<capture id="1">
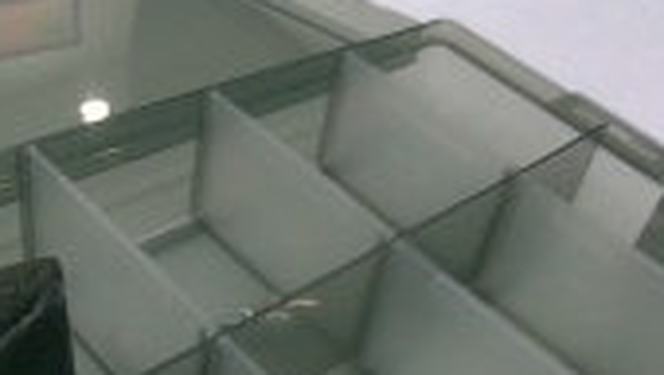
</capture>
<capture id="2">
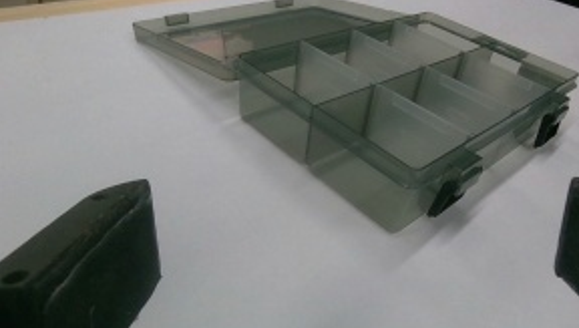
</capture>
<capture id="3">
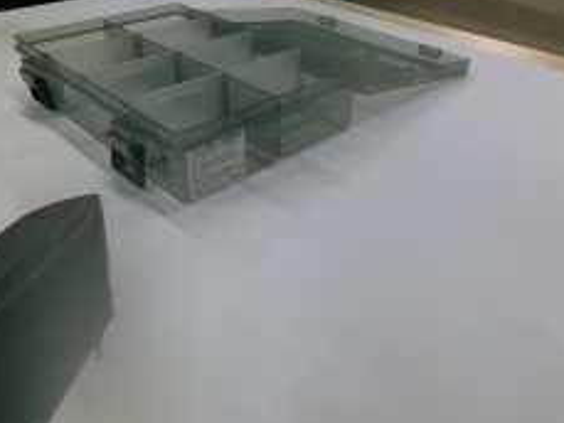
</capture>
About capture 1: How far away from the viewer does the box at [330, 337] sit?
Close to 18.7 centimeters.
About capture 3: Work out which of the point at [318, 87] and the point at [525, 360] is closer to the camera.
The point at [525, 360] is nearer the lens.
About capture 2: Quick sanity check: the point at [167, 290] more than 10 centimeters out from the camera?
yes
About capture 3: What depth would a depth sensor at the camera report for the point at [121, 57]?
Approximately 36.2 centimeters.
